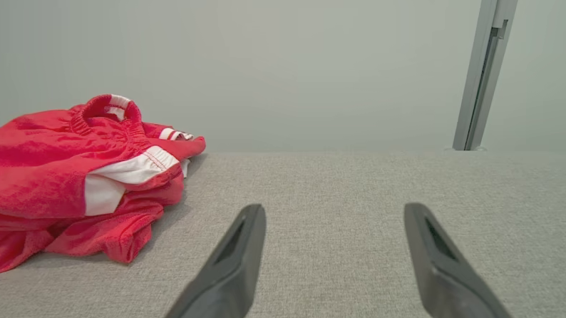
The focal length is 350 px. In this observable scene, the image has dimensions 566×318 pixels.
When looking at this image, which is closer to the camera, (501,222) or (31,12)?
(501,222)

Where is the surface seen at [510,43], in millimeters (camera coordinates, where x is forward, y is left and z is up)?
(633, -438, 228)

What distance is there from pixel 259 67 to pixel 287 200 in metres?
0.43

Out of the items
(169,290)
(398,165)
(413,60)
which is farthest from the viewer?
(413,60)

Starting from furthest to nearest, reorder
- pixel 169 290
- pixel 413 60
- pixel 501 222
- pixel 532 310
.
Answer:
1. pixel 413 60
2. pixel 501 222
3. pixel 169 290
4. pixel 532 310

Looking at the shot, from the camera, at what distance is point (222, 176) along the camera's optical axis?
16.03 inches

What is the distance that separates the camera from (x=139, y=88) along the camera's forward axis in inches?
29.59

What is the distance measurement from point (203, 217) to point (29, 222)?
12.3 cm

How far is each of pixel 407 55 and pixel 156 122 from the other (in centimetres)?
52.3

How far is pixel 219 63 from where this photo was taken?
2.335ft

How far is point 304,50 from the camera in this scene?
68.1 cm

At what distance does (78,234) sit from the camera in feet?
0.94

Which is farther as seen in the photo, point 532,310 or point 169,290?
point 169,290

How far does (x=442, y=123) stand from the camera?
711mm

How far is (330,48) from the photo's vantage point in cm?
67.4

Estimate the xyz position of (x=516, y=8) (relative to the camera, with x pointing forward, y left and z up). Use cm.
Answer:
(60.5, -43.0, 28.4)

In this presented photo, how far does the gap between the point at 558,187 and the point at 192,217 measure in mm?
368

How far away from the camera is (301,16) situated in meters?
0.66

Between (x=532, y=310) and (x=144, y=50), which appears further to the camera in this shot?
(x=144, y=50)

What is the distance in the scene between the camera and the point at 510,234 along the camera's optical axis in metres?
0.26

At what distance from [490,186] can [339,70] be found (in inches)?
16.59

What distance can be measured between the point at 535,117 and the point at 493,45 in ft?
0.63

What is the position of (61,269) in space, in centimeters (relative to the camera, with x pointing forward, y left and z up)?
(28.7, 16.7, -8.5)
